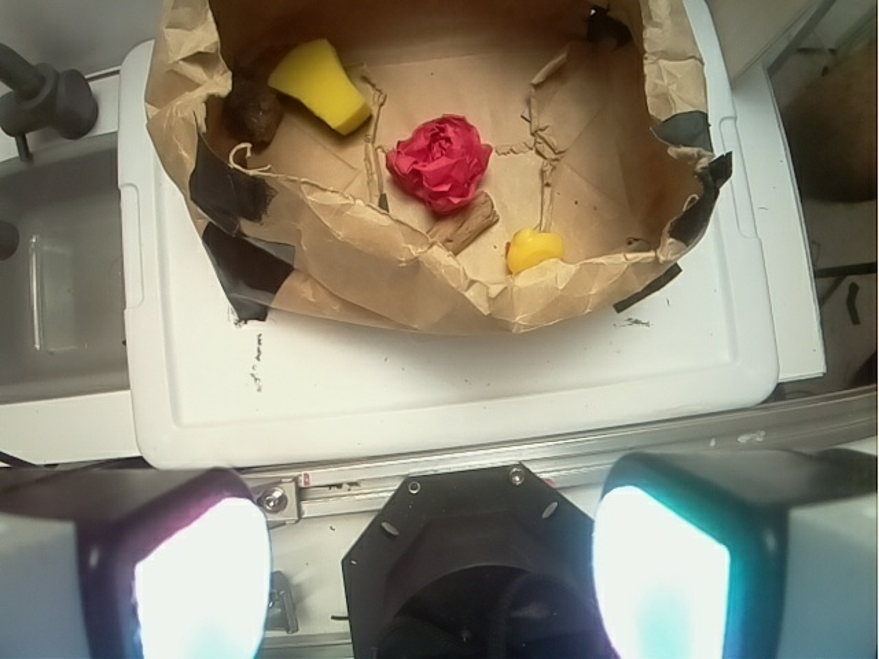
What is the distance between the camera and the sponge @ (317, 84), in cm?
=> 26.3 cm
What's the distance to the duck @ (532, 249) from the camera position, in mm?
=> 263 mm
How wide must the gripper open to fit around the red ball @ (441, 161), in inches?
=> 2.1 in
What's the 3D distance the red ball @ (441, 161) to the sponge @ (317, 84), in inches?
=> 3.6 in
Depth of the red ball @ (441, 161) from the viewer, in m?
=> 0.247 m
